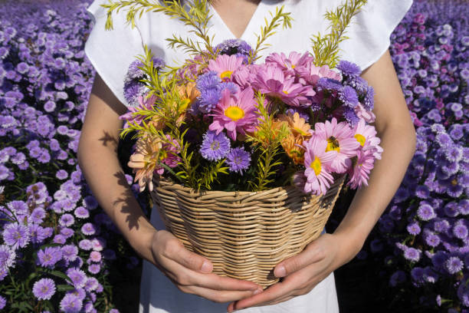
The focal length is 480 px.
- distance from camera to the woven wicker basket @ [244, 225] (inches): 21.6
